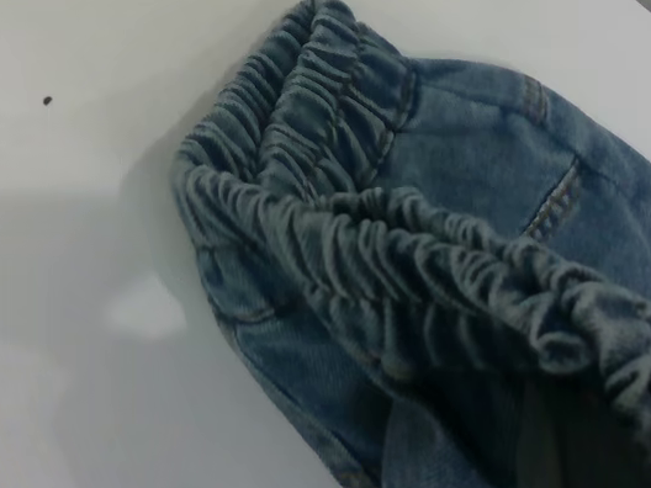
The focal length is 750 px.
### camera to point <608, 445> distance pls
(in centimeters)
That's 10 cm.

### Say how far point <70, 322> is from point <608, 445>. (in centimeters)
Around 17 cm, point to point.

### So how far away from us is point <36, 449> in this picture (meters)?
The depth is 0.21 m.

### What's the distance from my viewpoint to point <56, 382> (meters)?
It's 0.22 m away.

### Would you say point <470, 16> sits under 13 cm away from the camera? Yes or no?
No.

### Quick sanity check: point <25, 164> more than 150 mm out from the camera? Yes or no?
Yes.

